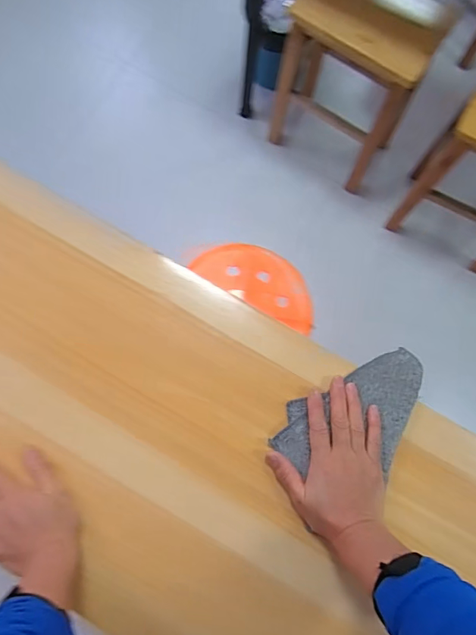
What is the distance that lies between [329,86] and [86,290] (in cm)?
143.3

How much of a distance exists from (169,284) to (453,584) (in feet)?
1.39

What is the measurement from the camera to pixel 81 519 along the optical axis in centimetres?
48.8

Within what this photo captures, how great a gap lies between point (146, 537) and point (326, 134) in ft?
4.22

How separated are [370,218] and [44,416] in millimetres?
1212

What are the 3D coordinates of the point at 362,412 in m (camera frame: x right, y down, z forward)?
(0.145, 0.111, 0.503)

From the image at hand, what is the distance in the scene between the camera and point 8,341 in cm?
51.8

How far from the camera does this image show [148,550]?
49.4cm

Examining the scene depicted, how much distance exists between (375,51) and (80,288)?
848 millimetres

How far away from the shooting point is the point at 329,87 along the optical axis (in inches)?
63.33

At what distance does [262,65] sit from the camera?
1308 mm

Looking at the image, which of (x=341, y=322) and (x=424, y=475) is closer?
(x=424, y=475)

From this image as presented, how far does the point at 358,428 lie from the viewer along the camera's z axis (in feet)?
1.62

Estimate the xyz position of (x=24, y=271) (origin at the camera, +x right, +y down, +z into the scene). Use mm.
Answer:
(-267, -57, 540)

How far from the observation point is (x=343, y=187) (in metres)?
1.37

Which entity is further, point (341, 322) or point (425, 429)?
point (341, 322)

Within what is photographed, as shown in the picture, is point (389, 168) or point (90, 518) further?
point (389, 168)

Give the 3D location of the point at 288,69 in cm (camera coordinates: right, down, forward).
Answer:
(12.8, -63.1, 113.5)

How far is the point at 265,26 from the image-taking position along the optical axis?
1.27m

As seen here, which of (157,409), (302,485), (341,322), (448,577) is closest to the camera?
(448,577)

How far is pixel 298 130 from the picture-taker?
4.549ft

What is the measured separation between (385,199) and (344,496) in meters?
1.16

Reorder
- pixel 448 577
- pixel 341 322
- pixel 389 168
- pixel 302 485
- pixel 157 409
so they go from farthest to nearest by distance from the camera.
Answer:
pixel 341 322, pixel 389 168, pixel 157 409, pixel 302 485, pixel 448 577
